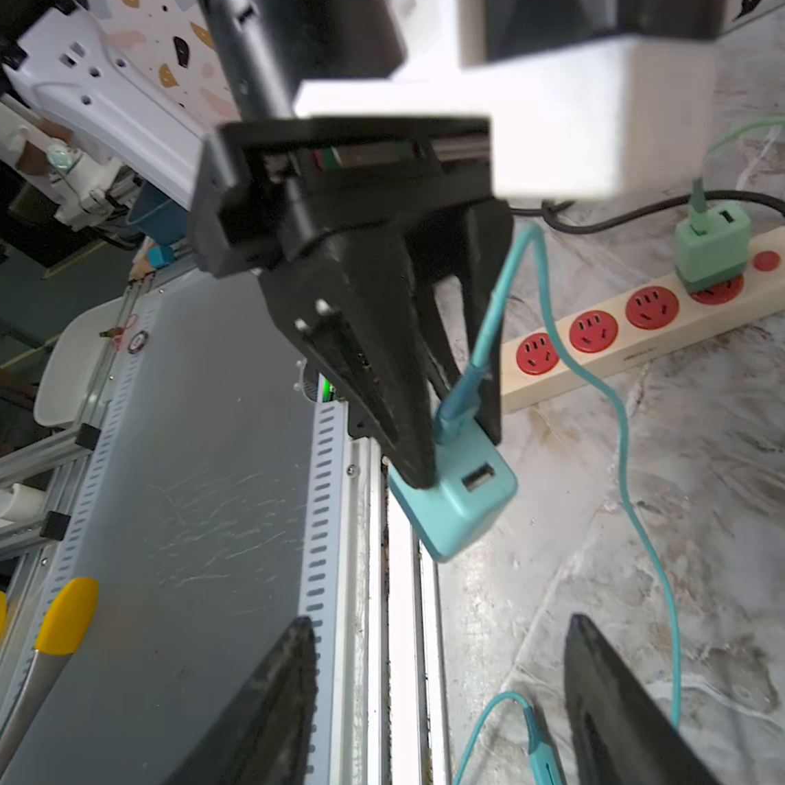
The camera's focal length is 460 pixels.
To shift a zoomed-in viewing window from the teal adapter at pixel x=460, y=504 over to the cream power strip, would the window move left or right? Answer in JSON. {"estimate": "right"}
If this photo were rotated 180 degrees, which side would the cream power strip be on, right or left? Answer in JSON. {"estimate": "left"}
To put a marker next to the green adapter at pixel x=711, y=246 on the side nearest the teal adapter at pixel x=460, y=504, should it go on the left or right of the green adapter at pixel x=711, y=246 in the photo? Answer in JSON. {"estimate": "left"}
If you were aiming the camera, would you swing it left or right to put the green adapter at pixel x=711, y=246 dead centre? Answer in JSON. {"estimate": "right"}
